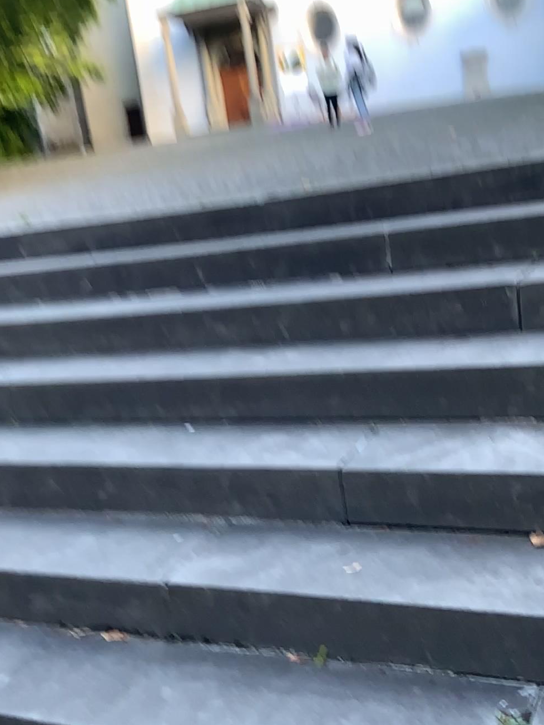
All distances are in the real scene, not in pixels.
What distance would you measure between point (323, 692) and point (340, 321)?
4.03ft

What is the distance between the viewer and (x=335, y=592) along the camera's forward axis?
182 centimetres

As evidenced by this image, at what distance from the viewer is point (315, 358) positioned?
8.37ft

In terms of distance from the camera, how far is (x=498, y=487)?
195 cm

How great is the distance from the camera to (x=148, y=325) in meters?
2.98

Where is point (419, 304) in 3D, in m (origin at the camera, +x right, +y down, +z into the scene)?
(0.43, -0.17, 2.61)

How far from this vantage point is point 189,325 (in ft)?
9.51

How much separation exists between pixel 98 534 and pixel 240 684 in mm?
652

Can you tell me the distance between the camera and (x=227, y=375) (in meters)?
2.61

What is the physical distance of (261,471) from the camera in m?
2.22

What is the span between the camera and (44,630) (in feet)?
6.98

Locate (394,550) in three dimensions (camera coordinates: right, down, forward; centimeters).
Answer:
(27, 41, 193)

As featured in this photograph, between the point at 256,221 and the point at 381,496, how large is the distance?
1.55m

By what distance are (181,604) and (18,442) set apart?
0.89 meters

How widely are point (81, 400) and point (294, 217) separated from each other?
107 cm

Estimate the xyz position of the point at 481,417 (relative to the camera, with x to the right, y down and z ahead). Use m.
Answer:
(0.52, 0.14, 2.19)

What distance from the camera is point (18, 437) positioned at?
8.70ft
